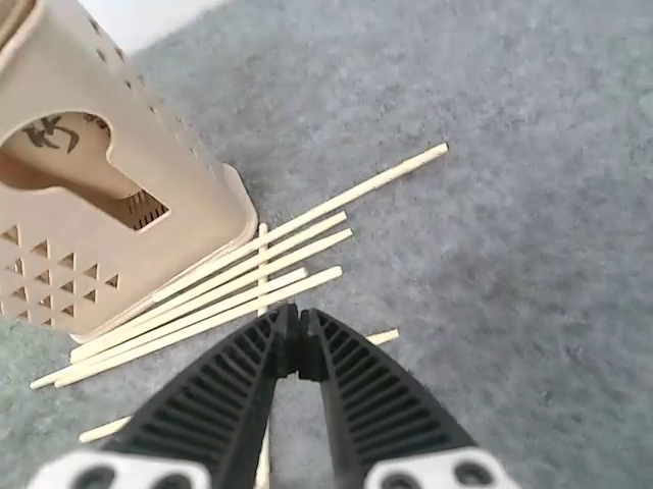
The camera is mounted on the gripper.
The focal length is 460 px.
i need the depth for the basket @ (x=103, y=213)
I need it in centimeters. 21.9
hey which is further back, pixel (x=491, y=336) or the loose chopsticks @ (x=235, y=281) loose chopsticks @ (x=235, y=281)
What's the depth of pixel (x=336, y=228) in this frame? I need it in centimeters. 26.4
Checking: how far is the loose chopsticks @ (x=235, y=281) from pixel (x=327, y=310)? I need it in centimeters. 5.9
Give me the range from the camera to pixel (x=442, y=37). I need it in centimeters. 30.2
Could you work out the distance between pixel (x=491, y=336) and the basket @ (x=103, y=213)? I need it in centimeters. 19.0
